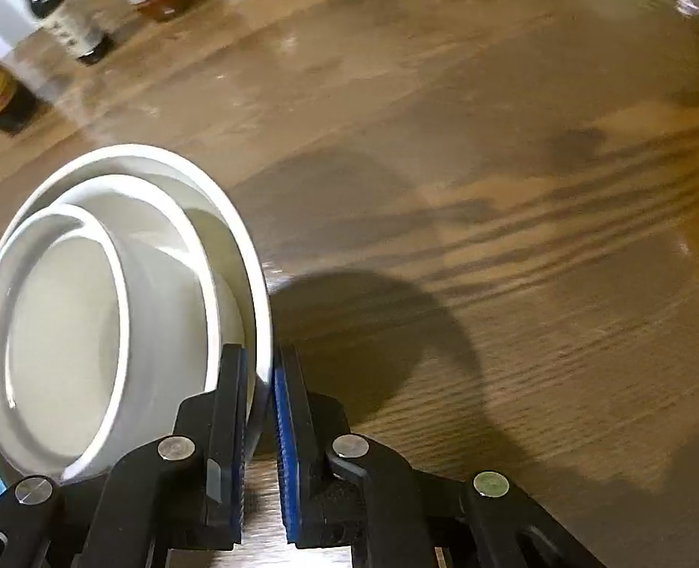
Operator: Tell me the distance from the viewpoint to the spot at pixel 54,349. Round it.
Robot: The spot at pixel 54,349 sits about 14 centimetres away.
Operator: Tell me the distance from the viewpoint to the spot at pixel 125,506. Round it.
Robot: The spot at pixel 125,506 sits about 6 centimetres away.
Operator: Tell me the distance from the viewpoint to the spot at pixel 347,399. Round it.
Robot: The spot at pixel 347,399 sits about 21 centimetres away.
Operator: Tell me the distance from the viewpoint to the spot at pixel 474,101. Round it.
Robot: The spot at pixel 474,101 sits about 24 centimetres away.
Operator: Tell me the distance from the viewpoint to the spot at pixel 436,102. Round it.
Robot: The spot at pixel 436,102 sits about 25 centimetres away.
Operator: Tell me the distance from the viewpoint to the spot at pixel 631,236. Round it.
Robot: The spot at pixel 631,236 sits about 19 centimetres away.
